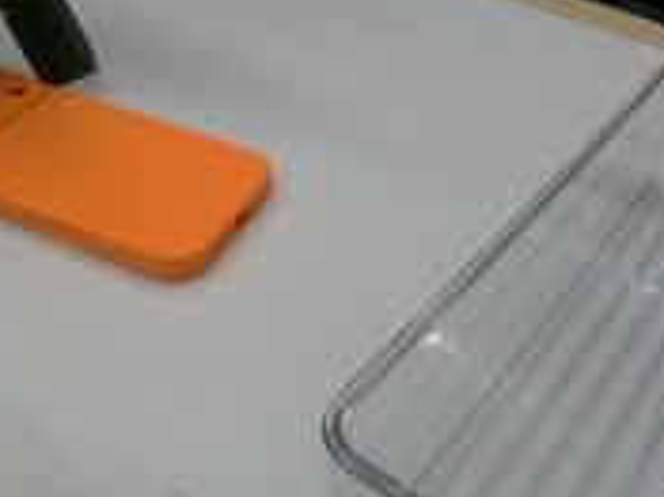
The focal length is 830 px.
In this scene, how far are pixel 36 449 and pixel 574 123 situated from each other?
282 millimetres

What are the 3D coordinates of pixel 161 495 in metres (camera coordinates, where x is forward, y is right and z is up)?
(0.216, -0.045, -0.064)

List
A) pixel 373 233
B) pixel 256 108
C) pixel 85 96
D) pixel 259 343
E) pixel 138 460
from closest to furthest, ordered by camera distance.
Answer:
pixel 138 460, pixel 259 343, pixel 373 233, pixel 85 96, pixel 256 108

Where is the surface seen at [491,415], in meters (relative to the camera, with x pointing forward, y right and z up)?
(0.249, 0.046, -0.049)

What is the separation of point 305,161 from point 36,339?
0.138 metres

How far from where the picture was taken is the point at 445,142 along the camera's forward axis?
0.366 m

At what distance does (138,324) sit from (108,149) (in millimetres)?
85

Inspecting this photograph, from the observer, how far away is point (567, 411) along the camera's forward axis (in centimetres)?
25.3

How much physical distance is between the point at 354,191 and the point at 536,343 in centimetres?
9.7

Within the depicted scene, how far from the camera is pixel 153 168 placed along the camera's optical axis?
12.08 inches

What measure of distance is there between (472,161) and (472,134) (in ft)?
0.072

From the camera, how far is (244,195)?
0.985 feet

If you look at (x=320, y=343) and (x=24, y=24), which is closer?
(x=320, y=343)

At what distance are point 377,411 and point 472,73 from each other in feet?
0.950

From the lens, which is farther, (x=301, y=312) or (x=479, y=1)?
(x=479, y=1)

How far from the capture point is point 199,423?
23.5 cm

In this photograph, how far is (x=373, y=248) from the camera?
303 millimetres

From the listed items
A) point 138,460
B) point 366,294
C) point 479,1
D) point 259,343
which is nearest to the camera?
point 138,460

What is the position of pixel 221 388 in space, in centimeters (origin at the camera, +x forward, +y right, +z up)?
(24.6, -3.3, -4.1)

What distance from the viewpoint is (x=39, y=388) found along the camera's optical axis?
0.237m

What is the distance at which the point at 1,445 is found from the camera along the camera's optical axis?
0.725 feet

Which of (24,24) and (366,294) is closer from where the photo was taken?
(366,294)

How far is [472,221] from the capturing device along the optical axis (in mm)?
324
